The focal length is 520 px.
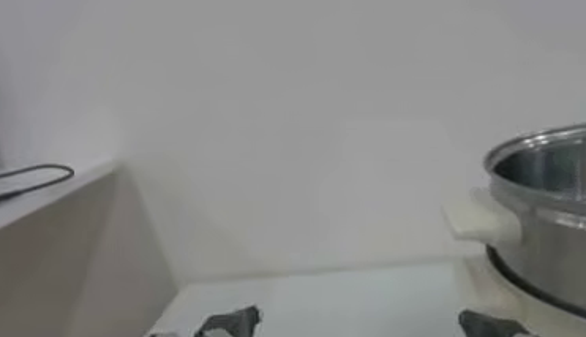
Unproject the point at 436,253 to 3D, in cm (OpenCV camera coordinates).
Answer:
(21.2, 12.5, 74.4)

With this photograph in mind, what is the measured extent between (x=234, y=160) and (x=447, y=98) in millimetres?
316

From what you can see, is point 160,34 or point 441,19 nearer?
point 441,19

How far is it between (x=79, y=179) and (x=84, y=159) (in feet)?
0.506

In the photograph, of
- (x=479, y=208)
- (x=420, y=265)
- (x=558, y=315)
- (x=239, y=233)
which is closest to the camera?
(x=558, y=315)

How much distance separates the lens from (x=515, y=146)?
0.466m

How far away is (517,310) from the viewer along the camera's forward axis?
36.6cm

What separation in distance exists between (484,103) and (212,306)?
0.464m

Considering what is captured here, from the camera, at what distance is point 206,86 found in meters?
0.760

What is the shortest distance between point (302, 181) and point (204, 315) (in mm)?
229

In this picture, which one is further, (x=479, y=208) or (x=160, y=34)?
(x=160, y=34)

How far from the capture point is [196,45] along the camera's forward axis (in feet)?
2.463

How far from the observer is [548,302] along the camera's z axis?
0.323m

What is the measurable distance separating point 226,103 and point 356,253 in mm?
288

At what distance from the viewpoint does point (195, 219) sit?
2.632 feet

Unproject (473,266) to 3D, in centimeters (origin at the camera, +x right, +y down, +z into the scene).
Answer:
(15.6, 8.5, 43.4)

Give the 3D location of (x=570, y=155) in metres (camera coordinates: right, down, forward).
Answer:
(0.267, -0.012, 0.475)

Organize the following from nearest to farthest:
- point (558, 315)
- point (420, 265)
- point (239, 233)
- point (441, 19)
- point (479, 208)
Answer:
point (558, 315) < point (479, 208) < point (441, 19) < point (420, 265) < point (239, 233)

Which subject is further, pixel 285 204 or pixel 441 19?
pixel 285 204

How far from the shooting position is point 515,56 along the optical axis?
0.670 m

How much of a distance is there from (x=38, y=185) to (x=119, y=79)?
0.218 m

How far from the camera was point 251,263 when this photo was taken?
31.42 inches

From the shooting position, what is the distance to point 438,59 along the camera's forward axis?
691 mm
